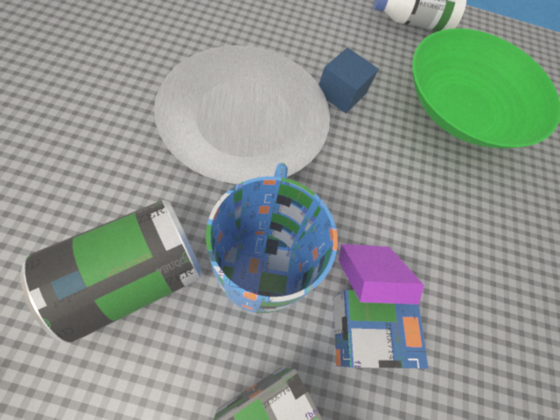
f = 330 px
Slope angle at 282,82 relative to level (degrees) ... 22 degrees
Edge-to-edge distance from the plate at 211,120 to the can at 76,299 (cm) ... 5.1cm
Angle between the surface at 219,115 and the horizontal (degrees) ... 0 degrees
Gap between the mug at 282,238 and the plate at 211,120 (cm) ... 2.2cm
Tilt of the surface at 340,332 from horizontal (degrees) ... 90 degrees
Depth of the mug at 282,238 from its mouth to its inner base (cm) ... 10.3cm
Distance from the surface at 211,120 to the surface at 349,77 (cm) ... 16.6cm
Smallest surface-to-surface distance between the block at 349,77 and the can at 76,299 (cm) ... 23.6cm
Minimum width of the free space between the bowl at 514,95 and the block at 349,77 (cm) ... 3.9cm
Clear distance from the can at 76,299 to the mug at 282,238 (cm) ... 1.0cm
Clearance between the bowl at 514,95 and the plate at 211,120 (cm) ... 10.3cm
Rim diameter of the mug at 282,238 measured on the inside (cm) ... 8.3cm
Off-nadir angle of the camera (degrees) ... 25 degrees
